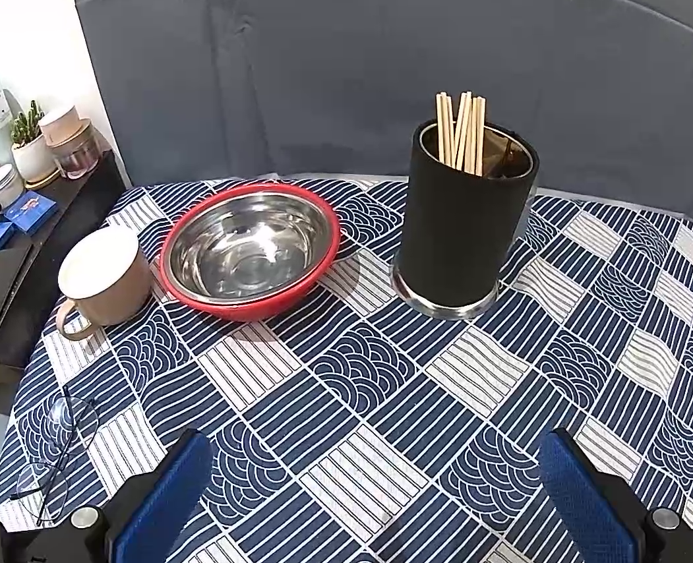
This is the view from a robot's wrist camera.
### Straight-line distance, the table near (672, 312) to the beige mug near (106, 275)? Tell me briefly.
Approximately 65.2 cm.

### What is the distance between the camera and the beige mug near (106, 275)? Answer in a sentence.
It's about 35.0 cm away.

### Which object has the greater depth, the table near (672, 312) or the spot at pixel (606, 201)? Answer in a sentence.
That would be the spot at pixel (606, 201).

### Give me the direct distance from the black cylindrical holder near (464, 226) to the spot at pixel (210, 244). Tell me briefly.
About 26.0 cm apart.

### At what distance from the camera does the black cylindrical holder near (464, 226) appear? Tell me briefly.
Somewhere near 31.6 cm.

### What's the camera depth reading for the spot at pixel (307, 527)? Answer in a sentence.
It's 26.2 cm away.

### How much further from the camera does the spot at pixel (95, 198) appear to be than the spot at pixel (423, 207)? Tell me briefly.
Just about 16.4 cm.

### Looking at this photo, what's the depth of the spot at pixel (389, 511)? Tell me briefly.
Roughly 27.0 cm.

